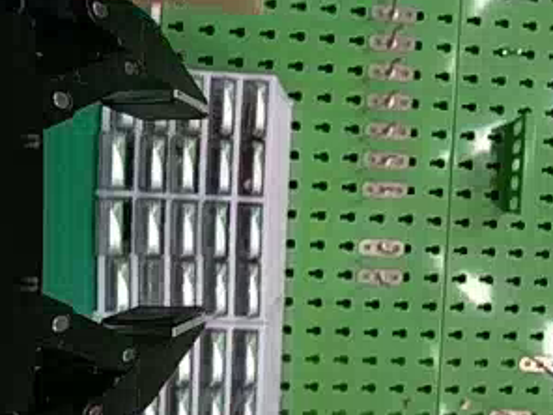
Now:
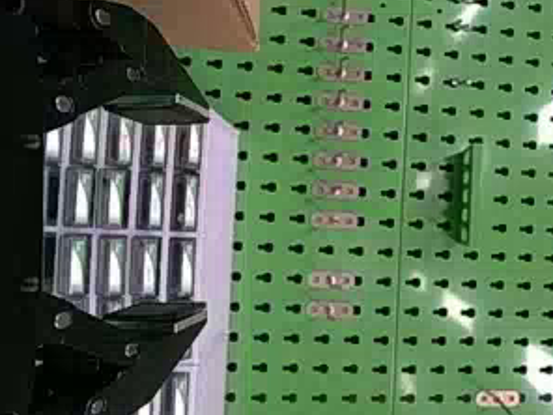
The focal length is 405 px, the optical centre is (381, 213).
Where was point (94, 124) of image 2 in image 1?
hidden
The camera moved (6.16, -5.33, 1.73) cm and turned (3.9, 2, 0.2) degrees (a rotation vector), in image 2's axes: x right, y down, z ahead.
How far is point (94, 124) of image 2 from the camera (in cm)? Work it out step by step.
In image 1: hidden, so can't triangulate
Depth by eye: about 49.1 cm
